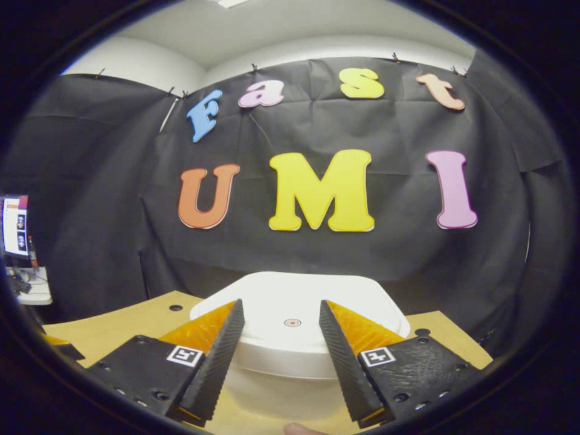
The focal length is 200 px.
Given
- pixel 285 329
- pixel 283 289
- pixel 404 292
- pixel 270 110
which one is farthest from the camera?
pixel 270 110

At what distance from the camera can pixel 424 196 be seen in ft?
1.65

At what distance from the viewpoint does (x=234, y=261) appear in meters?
0.68

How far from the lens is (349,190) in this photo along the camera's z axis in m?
0.59

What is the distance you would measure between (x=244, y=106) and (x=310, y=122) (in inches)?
14.58

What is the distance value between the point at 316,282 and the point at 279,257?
40.1 cm

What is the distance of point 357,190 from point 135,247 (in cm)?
110.2

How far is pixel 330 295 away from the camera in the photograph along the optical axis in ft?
0.66

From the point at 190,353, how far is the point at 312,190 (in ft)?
1.99

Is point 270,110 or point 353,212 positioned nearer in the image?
point 353,212

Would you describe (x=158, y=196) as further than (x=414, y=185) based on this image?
Yes

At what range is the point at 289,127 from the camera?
674mm

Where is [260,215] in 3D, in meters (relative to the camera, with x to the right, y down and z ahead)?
(-0.106, -0.009, 0.675)

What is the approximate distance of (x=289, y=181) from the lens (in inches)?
25.64

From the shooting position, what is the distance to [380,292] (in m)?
0.20

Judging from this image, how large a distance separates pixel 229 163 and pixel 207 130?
1.005ft

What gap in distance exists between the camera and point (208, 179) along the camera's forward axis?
76.2 centimetres

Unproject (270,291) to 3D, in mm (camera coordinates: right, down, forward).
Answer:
(-21, 96, 205)

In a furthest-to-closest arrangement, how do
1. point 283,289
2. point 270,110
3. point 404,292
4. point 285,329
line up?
1. point 270,110
2. point 404,292
3. point 283,289
4. point 285,329

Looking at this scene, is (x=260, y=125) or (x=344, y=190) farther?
(x=260, y=125)

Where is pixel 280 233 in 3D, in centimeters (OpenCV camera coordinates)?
(-3.1, 6.1, 64.6)

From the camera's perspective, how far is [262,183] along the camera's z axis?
68.5cm

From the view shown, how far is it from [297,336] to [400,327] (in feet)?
0.28
